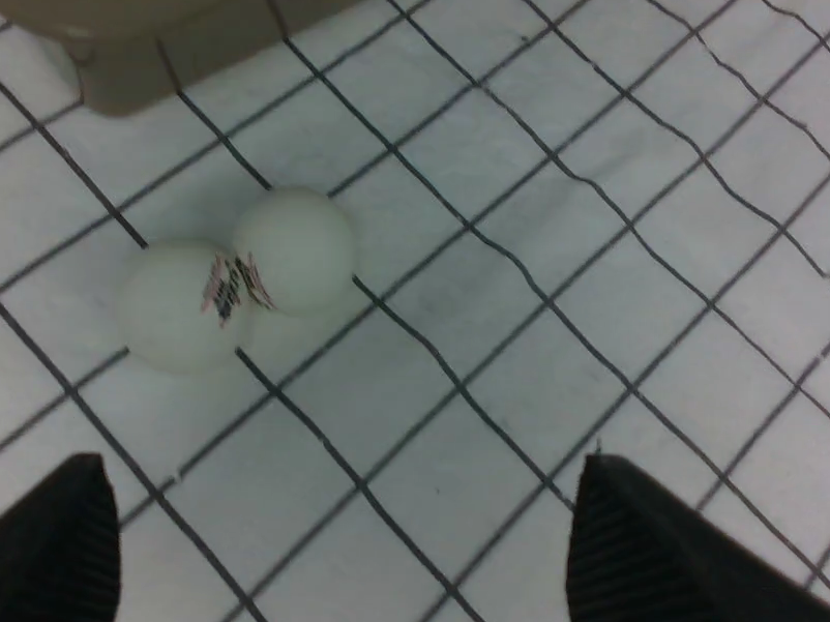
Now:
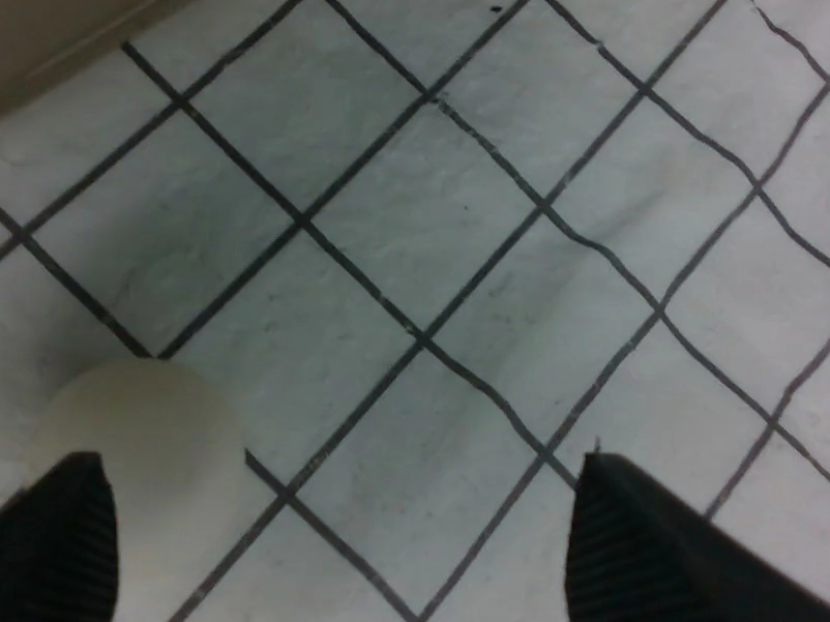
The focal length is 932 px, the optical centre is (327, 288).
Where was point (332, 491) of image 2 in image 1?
[407, 303]
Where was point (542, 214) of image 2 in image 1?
[551, 160]
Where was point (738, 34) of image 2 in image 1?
[693, 65]
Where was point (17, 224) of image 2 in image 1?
[220, 132]
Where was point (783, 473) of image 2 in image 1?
[720, 337]
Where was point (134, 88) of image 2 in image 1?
[291, 64]
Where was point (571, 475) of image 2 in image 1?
[566, 316]
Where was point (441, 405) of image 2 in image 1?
[479, 263]
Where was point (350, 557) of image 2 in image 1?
[417, 342]
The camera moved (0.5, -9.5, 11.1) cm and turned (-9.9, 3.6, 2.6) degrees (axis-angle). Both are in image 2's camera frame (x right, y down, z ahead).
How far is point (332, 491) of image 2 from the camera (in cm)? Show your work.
In image 1: (407, 303)
Lens distortion: small
With the camera's turn undone = (407, 303) rotated by (9.9, -3.6, -2.6) degrees = (346, 139)
Shift in y = 139 − 491 = -352 px
Pixels from centre = 139 − 288 = -149 px
Depth = (focal length × move down − pixels from centre × move ahead) / shift = (932 × (-9.5) − (-149) × 11.1) / (-352) = (-8854 − (-1653.9)) / (-352) = -7200.1 / (-352) = 20.5 cm
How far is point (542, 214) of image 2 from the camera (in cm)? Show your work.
In image 1: (551, 160)
Lens distortion: small
With the camera's turn undone = (551, 160) rotated by (9.9, -3.6, -2.6) degrees = (488, -16)
Shift in y = -16 − 214 = -230 px
Pixels from centre = -16 − 288 = -304 px
Depth = (focal length × move down − pixels from centre × move ahead) / shift = (932 × (-9.5) − (-304) × 11.1) / (-230) = (-8854 − (-3374.4)) / (-230) = -5479.6 / (-230) = 23.8 cm
